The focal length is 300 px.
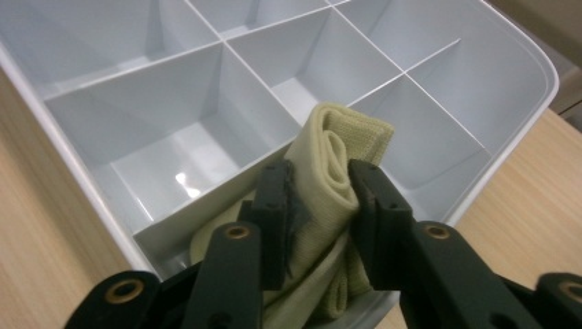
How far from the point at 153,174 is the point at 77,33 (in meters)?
0.083

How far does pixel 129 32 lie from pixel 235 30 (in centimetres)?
8.0

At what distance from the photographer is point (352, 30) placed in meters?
0.181

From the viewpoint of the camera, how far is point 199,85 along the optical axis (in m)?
0.154

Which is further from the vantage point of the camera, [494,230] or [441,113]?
[494,230]

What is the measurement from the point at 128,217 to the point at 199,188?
37mm

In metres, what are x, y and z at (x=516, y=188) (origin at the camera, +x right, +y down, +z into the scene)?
(0.180, 0.019, 0.236)

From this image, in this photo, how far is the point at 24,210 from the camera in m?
0.137

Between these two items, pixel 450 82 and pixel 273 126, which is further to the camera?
pixel 450 82

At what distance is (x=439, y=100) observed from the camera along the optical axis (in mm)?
232

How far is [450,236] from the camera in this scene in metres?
0.062

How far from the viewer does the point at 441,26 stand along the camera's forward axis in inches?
8.38

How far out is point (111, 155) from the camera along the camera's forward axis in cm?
15.1

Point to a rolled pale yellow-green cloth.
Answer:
[336, 158]

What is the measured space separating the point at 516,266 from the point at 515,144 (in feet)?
0.403

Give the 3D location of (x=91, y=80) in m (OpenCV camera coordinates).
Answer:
(-0.118, -0.050, 0.176)

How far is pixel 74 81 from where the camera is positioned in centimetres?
17.2

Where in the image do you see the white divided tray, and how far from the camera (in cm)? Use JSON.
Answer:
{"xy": [541, 88], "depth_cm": 16.9}

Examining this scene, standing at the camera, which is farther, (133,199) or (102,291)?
(133,199)
